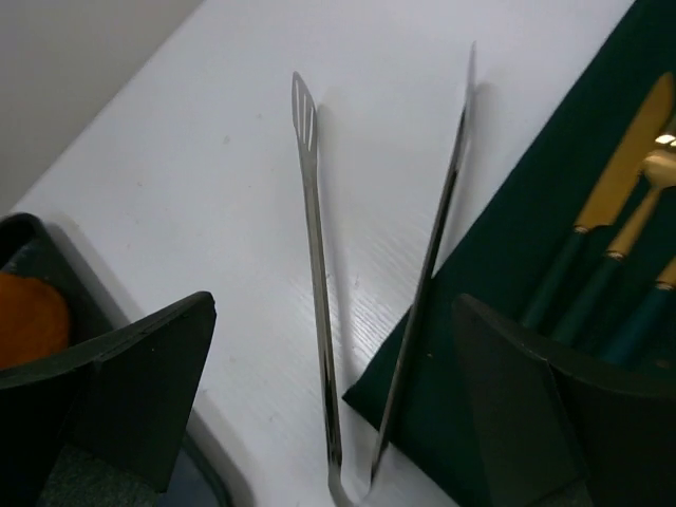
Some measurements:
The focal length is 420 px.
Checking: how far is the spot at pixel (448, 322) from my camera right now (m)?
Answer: 0.218 m or so.
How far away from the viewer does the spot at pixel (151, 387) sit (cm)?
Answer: Maybe 10.3 cm.
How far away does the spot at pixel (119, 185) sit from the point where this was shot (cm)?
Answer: Estimated at 34.0 cm.
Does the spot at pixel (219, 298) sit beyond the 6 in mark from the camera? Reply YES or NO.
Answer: YES
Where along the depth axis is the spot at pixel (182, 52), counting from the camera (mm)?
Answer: Roughly 377 mm from the viewpoint.
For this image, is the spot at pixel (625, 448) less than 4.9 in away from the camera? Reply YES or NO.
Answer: YES
